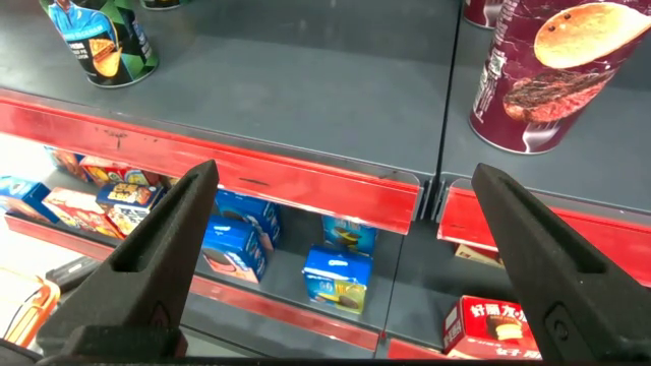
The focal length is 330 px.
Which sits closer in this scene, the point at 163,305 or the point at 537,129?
the point at 163,305

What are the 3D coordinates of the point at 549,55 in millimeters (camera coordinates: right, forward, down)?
(124, 181, -70)

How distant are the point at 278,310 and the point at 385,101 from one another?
0.44 meters

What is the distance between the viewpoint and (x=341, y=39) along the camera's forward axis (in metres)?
0.34

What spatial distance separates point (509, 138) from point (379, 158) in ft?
0.29

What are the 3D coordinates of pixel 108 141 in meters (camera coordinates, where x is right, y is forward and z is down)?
(-0.205, 0.312, -0.039)

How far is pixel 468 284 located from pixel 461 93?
0.40 metres

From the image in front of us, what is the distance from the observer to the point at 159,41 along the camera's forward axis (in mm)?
365

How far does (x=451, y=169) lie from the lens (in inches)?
9.00

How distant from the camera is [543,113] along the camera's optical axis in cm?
20.4

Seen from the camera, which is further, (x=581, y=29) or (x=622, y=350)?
(x=581, y=29)

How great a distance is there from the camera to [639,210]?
19.7cm

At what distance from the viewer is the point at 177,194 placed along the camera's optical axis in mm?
98

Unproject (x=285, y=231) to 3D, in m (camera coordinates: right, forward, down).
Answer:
(-0.075, 0.641, 0.094)

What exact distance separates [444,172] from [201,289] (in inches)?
22.11

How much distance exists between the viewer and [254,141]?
0.850 ft

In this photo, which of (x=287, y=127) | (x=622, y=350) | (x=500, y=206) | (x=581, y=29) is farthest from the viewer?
(x=287, y=127)

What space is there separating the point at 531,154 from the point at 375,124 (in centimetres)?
11.1

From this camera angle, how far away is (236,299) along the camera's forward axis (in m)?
0.61

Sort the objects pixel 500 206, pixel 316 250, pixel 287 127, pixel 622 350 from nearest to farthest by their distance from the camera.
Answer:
pixel 622 350, pixel 500 206, pixel 287 127, pixel 316 250

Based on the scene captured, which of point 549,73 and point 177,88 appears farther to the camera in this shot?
point 177,88

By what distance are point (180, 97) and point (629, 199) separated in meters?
0.35

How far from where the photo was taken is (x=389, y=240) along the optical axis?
618 mm
